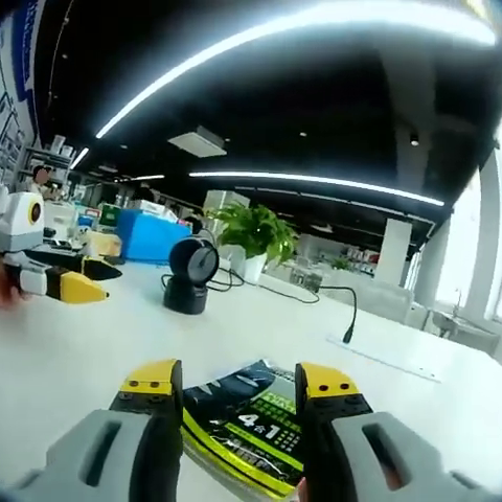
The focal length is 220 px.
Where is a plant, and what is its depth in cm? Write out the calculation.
Location: (254, 229)
Edge pixels: (248, 258), (256, 206)
Span in pixels = √((256 − 248)² + (258 − 206)²) = 53 px
Physical span ≈ 20.8 cm
Distance from the camera = focal length × physical span / span in pixels = 220 × 20.8 / 53 = 86.3 cm
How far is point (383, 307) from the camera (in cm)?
91.7
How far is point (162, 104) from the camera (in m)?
2.71
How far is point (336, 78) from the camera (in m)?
1.58
